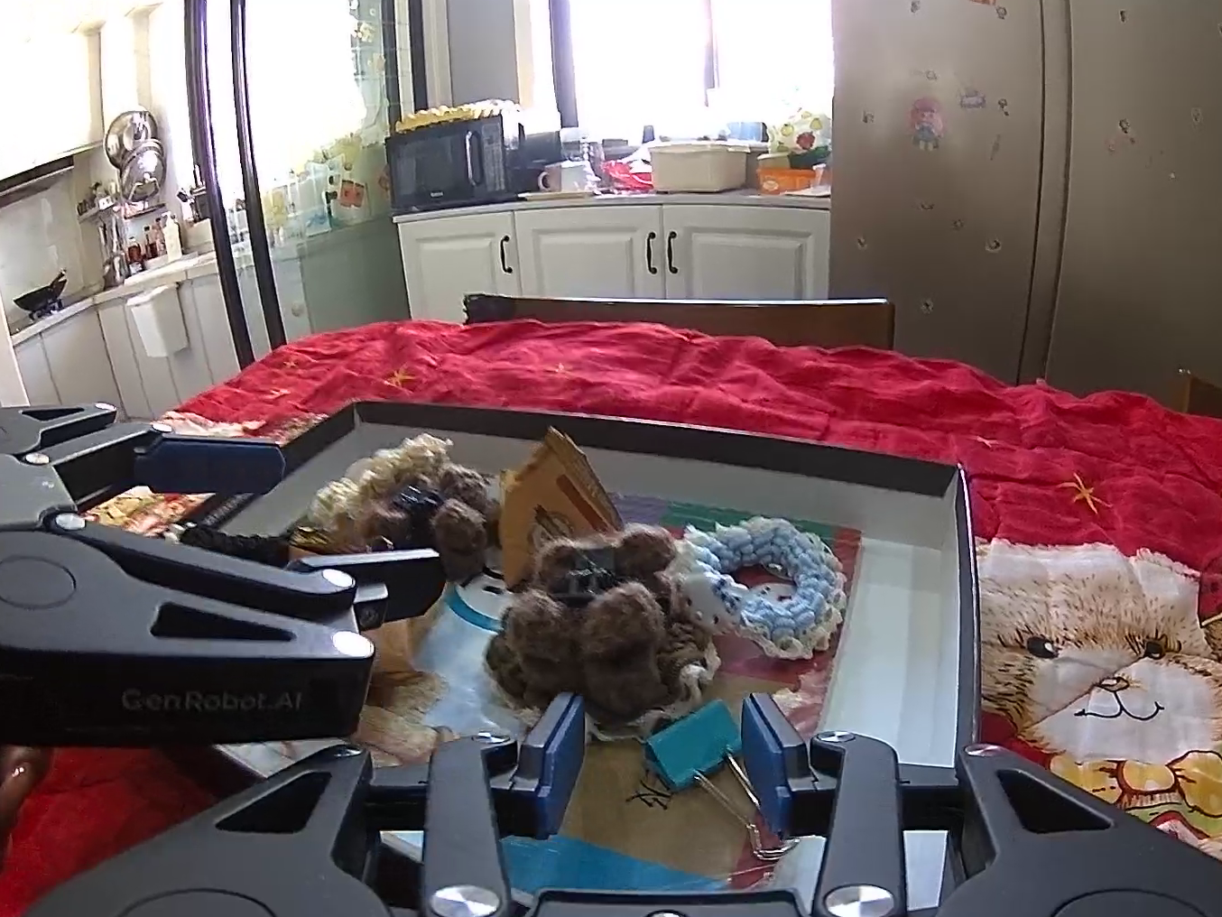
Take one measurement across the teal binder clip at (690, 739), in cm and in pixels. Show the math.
True size ~ 1.7 cm
Endpoints: (679, 719), (710, 772)
Size in pixels = sqrt((710 - 679)**2 + (772 - 719)**2) = 61 px
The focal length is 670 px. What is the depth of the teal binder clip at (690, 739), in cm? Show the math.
Distance from the camera = focal length * true size / size in pixels = 670 * 1.7 / 61 = 18.7 cm
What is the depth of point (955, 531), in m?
0.240
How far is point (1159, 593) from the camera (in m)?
0.230
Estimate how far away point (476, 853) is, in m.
0.064
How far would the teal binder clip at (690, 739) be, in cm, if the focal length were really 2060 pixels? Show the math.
Distance from the camera = focal length * true size / size in pixels = 2060 * 1.7 / 61 = 57.4 cm
